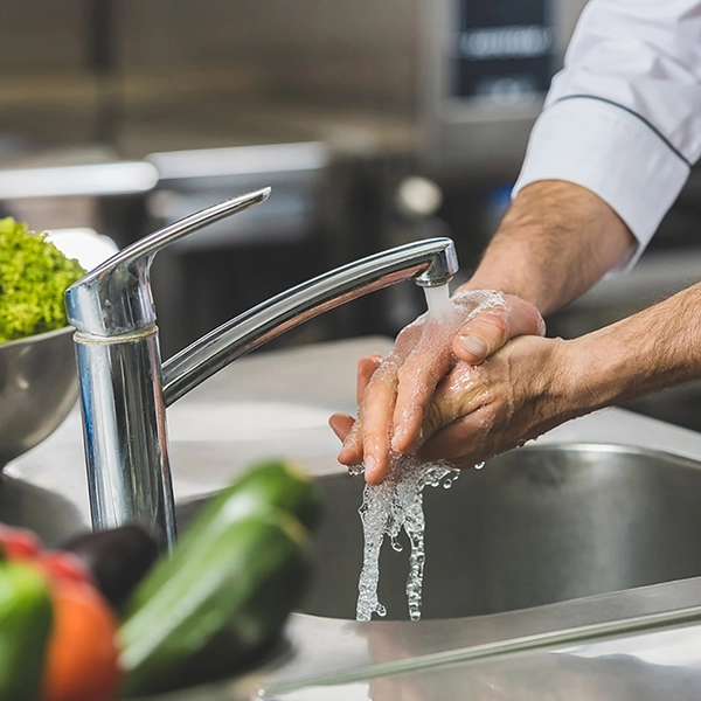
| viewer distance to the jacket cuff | 160 centimeters. |
